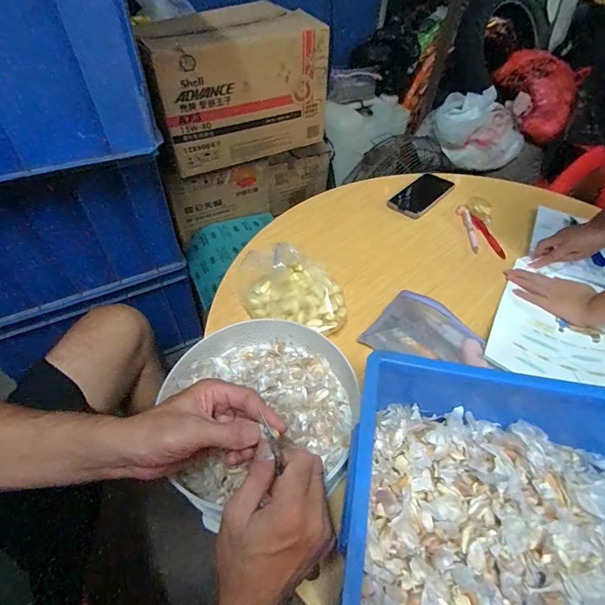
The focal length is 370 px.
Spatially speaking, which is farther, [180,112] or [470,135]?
[470,135]

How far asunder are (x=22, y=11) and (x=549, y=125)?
4.645ft

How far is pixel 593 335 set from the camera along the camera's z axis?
22.11 inches

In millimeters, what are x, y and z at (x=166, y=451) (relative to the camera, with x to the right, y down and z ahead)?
(-113, 124, 307)

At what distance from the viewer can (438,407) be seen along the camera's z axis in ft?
1.481

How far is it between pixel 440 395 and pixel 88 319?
0.542 meters

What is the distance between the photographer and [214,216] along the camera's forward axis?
3.265 feet

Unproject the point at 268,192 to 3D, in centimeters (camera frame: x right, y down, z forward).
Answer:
(-9.3, -30.7, 102.9)

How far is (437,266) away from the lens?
680 mm

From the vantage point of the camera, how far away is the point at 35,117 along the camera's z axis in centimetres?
55.9

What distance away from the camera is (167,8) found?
0.934m

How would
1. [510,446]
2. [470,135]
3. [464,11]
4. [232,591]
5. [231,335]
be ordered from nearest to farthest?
1. [232,591]
2. [510,446]
3. [231,335]
4. [470,135]
5. [464,11]

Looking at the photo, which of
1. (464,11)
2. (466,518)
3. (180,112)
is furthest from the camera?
(464,11)

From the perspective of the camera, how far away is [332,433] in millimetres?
458

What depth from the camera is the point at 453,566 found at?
1.142ft

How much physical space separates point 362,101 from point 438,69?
0.342m

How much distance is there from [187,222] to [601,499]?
0.941 metres

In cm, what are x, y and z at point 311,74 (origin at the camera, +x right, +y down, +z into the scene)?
(1.9, -51.2, 83.1)

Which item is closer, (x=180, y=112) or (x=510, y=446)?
(x=510, y=446)

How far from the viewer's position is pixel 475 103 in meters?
1.291

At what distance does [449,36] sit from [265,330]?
1457 mm

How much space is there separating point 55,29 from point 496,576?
2.743 feet

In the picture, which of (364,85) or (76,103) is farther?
(364,85)
